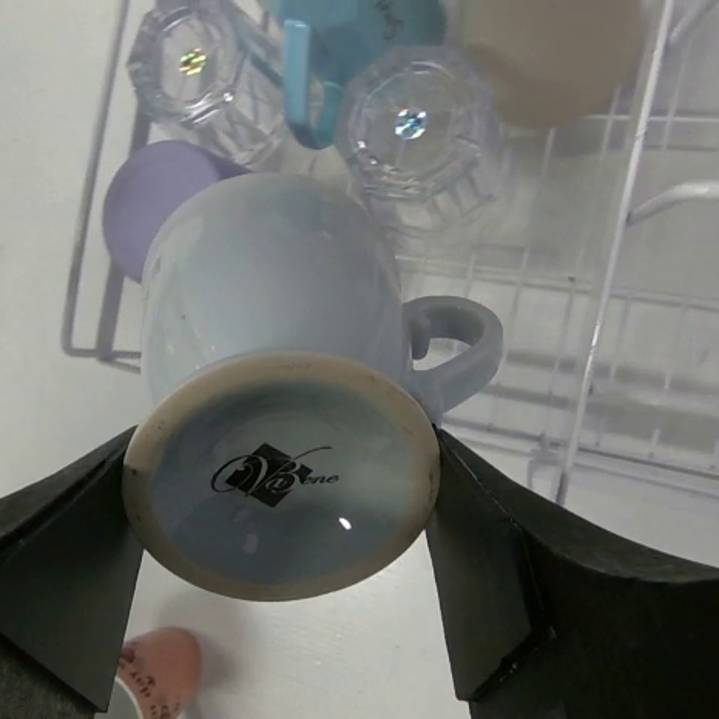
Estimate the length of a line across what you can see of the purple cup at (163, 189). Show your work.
Real size ≈ 5.7 cm
Edge pixels: (107, 246), (203, 150)
Apparent size = √((203 - 107)² + (246 - 150)²) = 136 px
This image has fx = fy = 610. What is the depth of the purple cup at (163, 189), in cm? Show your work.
Depth = focal length × real size / apparent size = 610 × 5.7 / 136 = 25.6 cm
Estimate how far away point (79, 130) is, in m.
0.476
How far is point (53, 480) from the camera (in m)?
0.108
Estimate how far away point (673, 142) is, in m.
0.333
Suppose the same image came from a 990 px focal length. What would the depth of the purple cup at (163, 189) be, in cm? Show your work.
Depth = focal length × real size / apparent size = 990 × 5.7 / 136 = 41.5 cm
